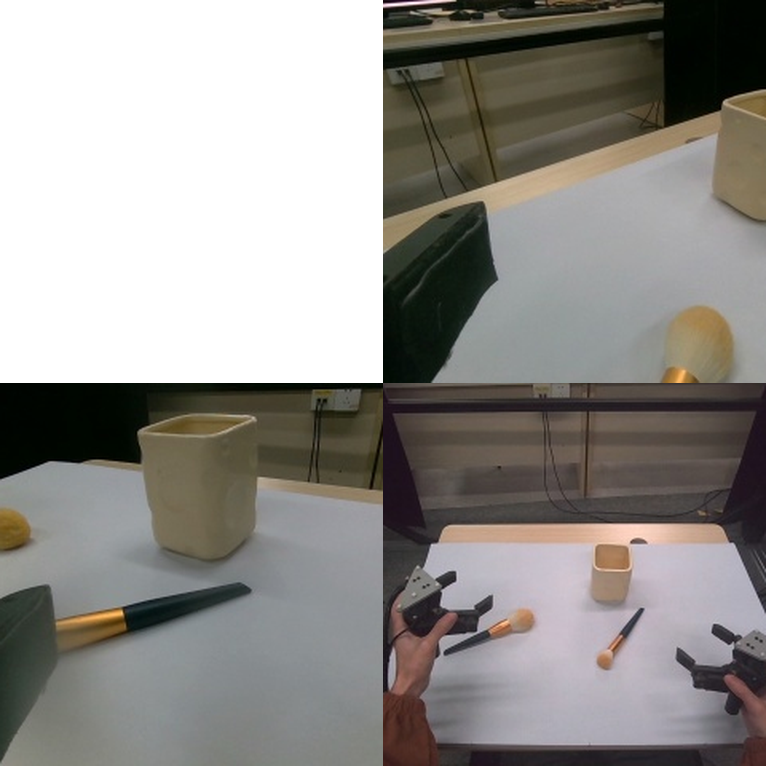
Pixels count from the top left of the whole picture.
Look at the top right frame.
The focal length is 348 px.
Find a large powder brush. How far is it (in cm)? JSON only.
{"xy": [696, 340], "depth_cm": 20.2}
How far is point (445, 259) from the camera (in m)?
0.071
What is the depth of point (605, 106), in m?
1.748
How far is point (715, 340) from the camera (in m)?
0.204
